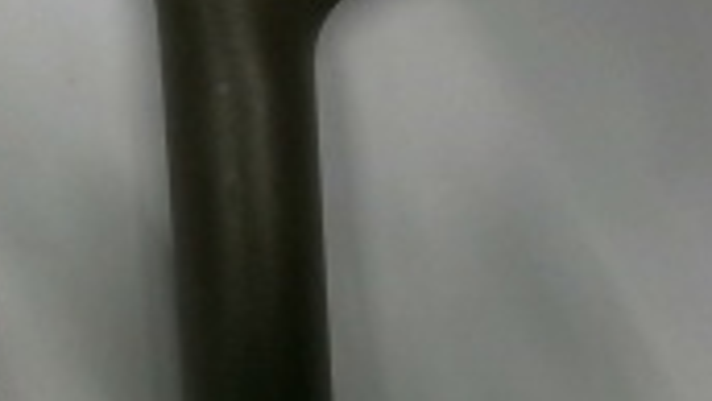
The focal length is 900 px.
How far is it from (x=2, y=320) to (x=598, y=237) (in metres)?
0.082

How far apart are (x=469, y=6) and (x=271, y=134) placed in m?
0.034

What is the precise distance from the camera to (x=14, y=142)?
0.115 m

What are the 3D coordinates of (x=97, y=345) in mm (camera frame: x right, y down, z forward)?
(-35, 20, 120)

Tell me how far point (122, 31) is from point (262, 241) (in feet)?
0.111

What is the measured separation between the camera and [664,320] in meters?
0.130

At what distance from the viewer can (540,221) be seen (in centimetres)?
12.5

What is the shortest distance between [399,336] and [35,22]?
0.064 m

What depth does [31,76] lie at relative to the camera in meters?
0.114

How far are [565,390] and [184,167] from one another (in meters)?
0.062

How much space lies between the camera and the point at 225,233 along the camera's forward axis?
108 millimetres

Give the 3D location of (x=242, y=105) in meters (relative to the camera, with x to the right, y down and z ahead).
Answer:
(-0.013, -0.011, 0.104)

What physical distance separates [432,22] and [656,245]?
44 mm

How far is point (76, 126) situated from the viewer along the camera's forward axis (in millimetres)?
116

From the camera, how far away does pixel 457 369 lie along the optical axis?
12.7 centimetres

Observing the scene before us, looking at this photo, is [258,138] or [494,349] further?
[494,349]

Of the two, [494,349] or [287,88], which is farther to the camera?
[494,349]

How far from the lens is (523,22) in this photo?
12.2 centimetres

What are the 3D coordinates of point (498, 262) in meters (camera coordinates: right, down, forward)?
(0.019, 0.008, 0.125)

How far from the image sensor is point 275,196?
108mm
